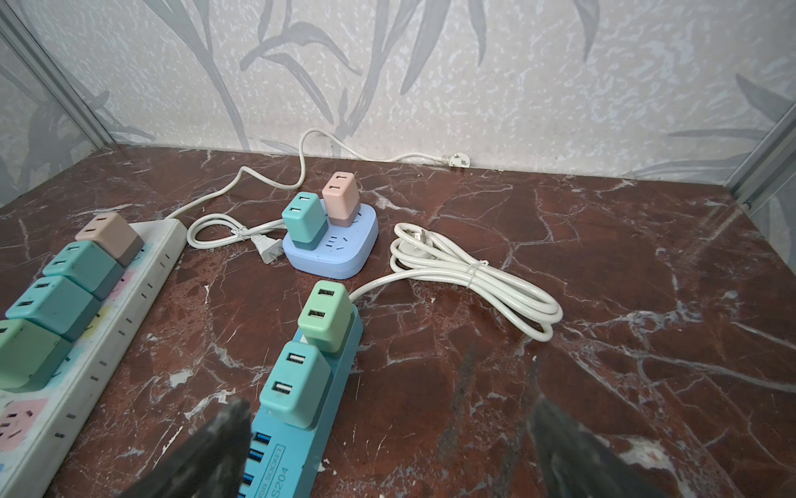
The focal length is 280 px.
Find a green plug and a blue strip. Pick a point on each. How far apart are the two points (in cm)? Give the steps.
Green plug: pixel (325, 319), depth: about 20.4 cm
Blue strip: pixel (280, 466), depth: about 18.8 cm
Gap in the image plane: about 9.3 cm
Depth gap = 20.4 - 18.8 = 1.6 cm
Total distance = sqrt(gap in the image plane^2 + depth gap^2) = sqrt(9.3^2 + 1.6^2) = 9.4 cm
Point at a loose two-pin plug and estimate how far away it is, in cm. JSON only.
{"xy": [267, 252], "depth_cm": 34.1}
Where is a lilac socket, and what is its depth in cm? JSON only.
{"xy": [345, 254], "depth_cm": 30.7}
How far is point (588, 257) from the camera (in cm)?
31.1
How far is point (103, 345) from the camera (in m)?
0.27
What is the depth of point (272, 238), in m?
0.38
